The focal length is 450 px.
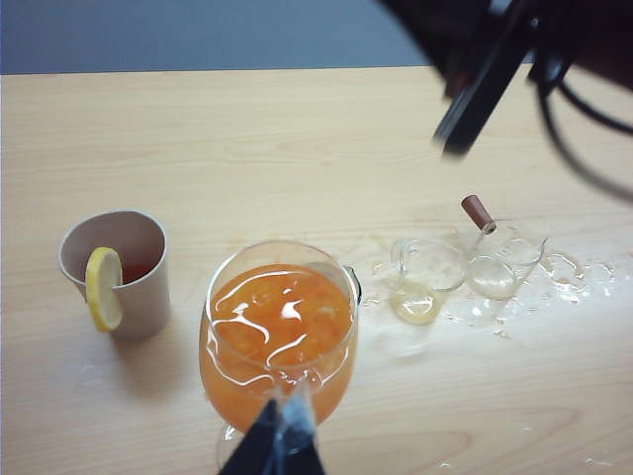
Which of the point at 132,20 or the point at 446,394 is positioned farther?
the point at 132,20

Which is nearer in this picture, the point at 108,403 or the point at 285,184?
the point at 108,403

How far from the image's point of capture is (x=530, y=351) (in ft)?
1.379

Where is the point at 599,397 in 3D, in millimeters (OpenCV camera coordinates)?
(243, 140, 398)

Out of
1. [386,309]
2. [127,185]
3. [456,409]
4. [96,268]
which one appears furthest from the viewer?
[127,185]

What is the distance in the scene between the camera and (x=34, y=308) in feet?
1.288

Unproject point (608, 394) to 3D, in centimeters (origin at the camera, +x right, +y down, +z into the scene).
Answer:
(25.2, 13.8, 40.0)

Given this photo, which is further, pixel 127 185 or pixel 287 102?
pixel 287 102

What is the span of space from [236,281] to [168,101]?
1.589 ft

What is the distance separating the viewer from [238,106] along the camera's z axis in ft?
2.066

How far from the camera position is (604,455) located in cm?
36.3

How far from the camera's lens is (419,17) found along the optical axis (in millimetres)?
193

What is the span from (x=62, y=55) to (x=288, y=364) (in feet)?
2.057

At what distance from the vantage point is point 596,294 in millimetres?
477

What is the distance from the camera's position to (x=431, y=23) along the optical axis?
19.1 centimetres

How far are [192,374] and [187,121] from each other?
0.355 m

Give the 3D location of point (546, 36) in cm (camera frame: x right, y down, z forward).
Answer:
(8.7, -8.0, 17.7)

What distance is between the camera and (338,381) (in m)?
0.199

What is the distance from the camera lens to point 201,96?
24.97 inches

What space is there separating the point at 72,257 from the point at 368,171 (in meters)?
0.351

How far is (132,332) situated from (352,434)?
0.195 metres

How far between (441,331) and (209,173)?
315mm

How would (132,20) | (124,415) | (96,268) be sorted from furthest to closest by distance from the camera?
1. (132,20)
2. (124,415)
3. (96,268)
